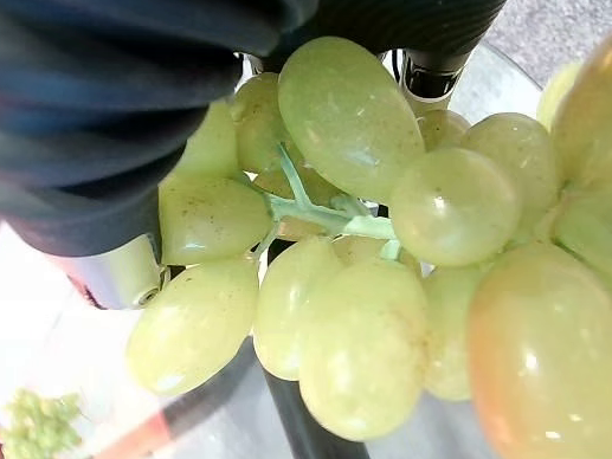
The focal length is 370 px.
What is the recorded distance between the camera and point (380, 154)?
0.250ft

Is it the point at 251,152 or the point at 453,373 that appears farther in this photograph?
the point at 251,152

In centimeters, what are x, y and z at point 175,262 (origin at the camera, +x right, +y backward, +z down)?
(-2.9, -8.3, 0.7)

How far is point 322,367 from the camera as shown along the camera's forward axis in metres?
0.07

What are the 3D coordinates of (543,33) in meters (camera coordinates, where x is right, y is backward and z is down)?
(0.363, -0.587, -0.298)

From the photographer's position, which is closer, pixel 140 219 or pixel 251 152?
pixel 140 219

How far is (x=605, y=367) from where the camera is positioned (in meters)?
0.06

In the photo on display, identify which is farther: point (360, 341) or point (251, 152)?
point (251, 152)

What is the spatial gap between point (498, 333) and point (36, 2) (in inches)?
3.06

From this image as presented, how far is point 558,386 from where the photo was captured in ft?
0.19

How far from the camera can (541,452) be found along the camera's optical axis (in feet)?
0.19

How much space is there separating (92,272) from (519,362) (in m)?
0.08

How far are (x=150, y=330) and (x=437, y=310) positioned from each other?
61 mm

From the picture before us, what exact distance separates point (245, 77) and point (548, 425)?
9.7cm

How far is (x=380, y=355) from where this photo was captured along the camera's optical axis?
2.67 inches

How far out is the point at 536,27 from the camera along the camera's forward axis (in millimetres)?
592

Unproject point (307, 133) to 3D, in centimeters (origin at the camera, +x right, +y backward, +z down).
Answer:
(0.0, -7.8, -2.0)

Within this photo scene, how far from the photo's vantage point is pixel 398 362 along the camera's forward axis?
2.70 inches

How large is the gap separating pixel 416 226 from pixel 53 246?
66 mm

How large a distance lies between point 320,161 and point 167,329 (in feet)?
0.16

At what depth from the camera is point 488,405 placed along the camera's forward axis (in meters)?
0.07
